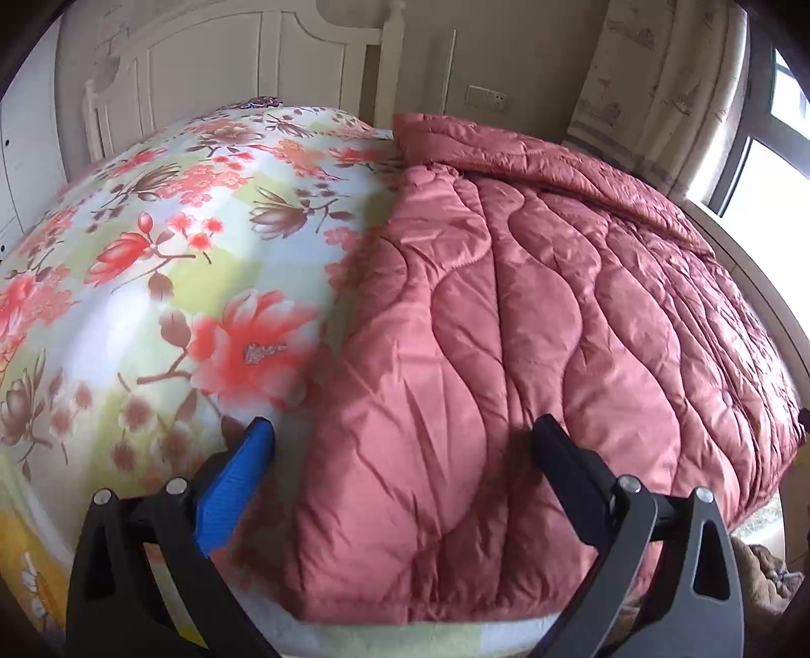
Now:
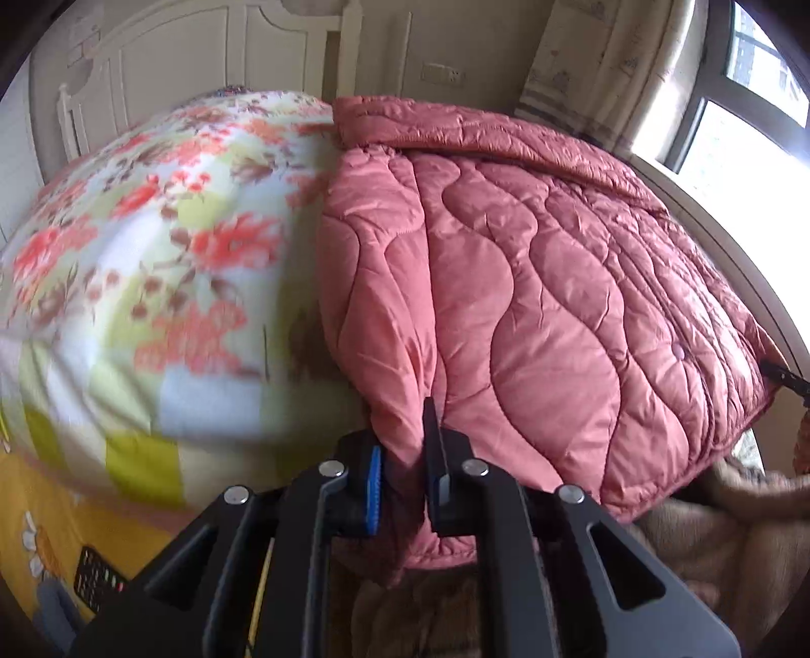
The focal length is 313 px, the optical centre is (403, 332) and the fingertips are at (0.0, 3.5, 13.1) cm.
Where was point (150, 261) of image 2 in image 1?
[132, 375]
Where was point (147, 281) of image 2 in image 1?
[130, 407]
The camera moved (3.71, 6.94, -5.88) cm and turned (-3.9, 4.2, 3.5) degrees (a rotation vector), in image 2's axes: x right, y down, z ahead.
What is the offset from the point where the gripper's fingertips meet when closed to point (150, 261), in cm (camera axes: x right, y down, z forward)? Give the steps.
Same point in image 1: (132, 375)
Lens distortion: too large to triangulate
Estimated depth ≈ 16.0 cm
Right of the camera ≈ -17.6 cm
Down from the camera ≈ -4.9 cm
From the fingertips = (right, down, depth) - fingertips = (-17.6, -4.9, 16.0) - (0.0, 3.5, 13.1) = (-17.6, -8.4, 2.9) cm
Is that point where the fingertips would close? no
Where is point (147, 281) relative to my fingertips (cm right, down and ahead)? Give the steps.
Same point in image 1: (130, 407)
Lens distortion: too large to triangulate
Estimated depth ≈ 15.0 cm
Right of the camera ≈ -16.6 cm
Down from the camera ≈ -3.3 cm
From the fingertips = (right, down, depth) - fingertips = (-16.6, -3.3, 15.0) - (0.0, 3.5, 13.1) = (-16.6, -6.8, 1.9) cm
Is that point where the fingertips would close? no
